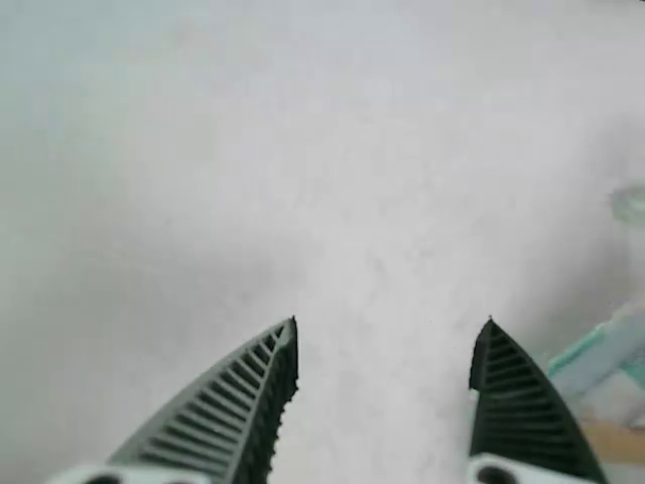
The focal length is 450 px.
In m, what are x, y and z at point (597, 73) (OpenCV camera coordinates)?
(0.182, -0.113, 0.303)

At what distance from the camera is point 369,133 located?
0.27 meters

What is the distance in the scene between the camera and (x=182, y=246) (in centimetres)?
23.9

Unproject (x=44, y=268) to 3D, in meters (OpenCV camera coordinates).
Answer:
(-0.141, 0.013, 0.230)

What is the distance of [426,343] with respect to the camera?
0.741 feet

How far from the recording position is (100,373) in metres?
0.21

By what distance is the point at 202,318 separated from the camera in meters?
0.23

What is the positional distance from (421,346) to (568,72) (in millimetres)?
214

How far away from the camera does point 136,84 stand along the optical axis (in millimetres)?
280

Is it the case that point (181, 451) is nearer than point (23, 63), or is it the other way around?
point (181, 451)

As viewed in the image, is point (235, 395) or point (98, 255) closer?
point (235, 395)

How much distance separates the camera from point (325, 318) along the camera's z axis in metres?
0.23

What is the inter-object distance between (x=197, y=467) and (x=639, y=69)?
1.193ft

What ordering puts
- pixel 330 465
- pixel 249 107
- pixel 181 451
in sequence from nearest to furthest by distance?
pixel 181 451
pixel 330 465
pixel 249 107

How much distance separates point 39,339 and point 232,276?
94 millimetres

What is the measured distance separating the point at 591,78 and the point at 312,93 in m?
0.18

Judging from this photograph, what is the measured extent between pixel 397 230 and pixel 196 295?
0.11 meters

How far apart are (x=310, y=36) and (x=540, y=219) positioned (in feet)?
0.61

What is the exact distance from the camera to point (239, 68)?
28.9 cm

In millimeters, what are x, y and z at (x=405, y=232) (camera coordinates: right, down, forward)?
(45, -6, 249)

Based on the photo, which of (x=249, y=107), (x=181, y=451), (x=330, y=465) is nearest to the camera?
(x=181, y=451)

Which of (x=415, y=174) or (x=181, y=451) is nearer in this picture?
(x=181, y=451)

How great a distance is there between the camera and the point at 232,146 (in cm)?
26.6
